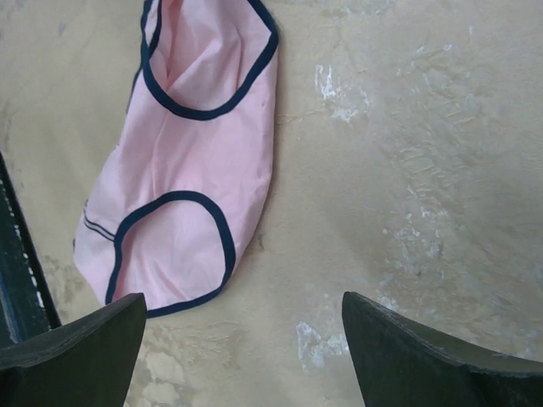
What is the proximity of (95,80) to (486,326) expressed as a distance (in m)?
0.385

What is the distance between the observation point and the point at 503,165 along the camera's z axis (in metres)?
0.199

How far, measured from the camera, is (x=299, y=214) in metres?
0.252

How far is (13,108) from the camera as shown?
438mm

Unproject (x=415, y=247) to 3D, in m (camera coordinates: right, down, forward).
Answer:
(0.082, 0.025, 0.217)

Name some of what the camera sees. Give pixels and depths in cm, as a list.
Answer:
- underwear (190, 162): 29.9 cm

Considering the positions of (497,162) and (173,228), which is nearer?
(497,162)

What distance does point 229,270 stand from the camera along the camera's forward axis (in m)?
0.262

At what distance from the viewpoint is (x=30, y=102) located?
421 mm

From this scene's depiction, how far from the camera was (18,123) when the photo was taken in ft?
1.418

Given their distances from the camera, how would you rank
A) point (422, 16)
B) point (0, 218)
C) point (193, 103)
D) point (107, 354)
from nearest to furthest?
point (107, 354) < point (422, 16) < point (193, 103) < point (0, 218)

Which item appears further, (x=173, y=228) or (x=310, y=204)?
(x=173, y=228)

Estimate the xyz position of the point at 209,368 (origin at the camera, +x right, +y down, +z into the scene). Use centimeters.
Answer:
(-4.8, 12.8, 28.1)

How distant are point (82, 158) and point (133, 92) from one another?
0.129 metres

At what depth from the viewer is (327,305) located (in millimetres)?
240

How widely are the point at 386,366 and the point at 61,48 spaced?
45.1cm

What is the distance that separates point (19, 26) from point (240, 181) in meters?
0.395

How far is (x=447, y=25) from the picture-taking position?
0.703 feet
